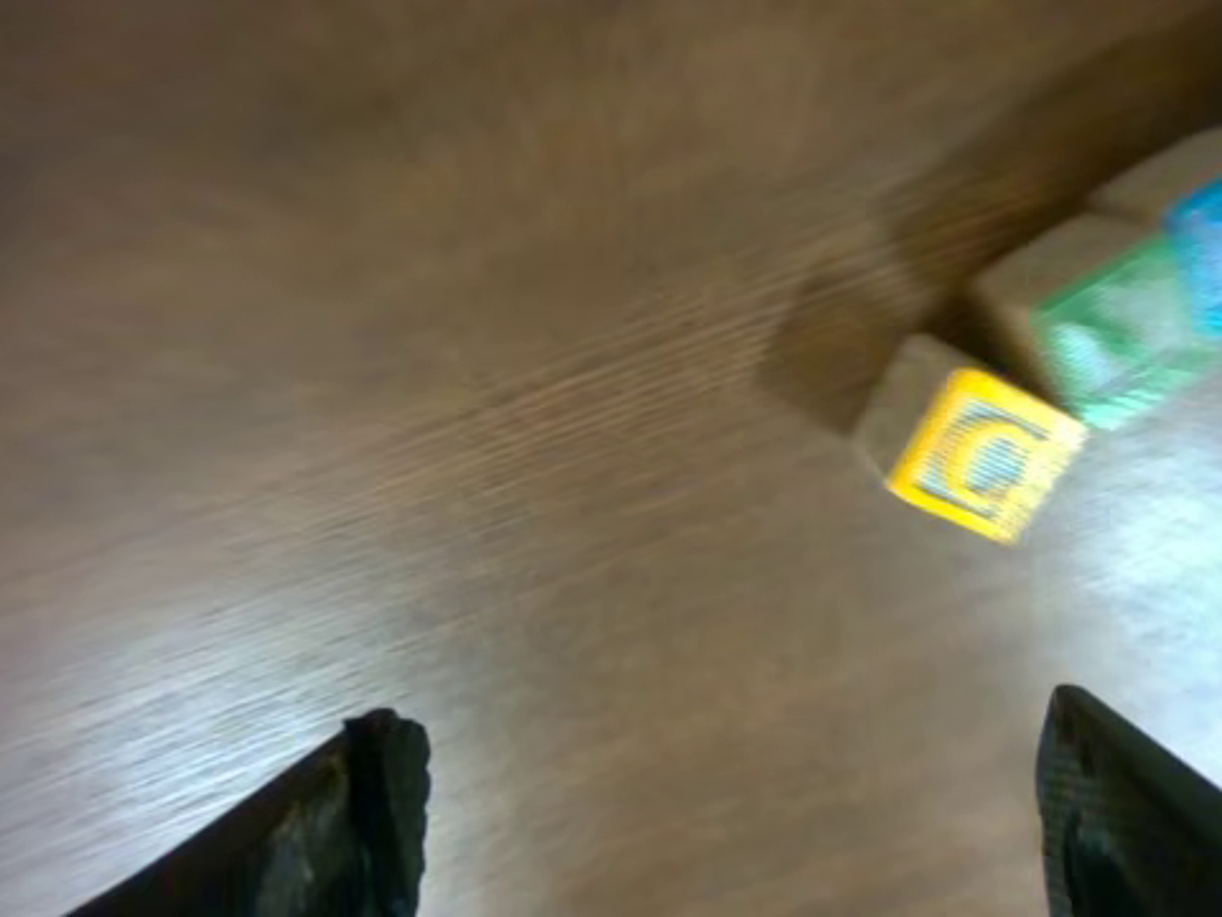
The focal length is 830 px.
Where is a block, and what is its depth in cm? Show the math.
Position in the image: (971, 447)
Endpoints: (873, 392), (1047, 493)
Apparent size = √((1047 - 873)² + (493 - 392)²) = 201 px
True size ≈ 4.4 cm
Distance from the camera = focal length × true size / apparent size = 830 × 4.4 / 201 = 18.2 cm
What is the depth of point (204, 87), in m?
0.161
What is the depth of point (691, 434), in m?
0.197
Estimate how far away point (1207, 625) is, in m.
0.233
